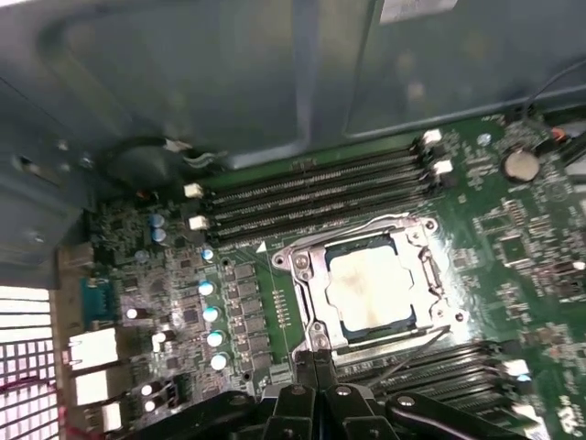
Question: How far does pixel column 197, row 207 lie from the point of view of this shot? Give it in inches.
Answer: About 8.4 inches.

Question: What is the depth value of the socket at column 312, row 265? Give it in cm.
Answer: Maybe 21.2 centimeters.

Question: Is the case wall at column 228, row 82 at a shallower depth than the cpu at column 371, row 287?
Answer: yes

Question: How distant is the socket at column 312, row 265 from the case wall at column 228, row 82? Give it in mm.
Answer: I get 109 millimeters.

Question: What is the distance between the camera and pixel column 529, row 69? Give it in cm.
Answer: 19.9 centimeters or so.

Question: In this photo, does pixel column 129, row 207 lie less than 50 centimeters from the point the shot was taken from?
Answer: yes

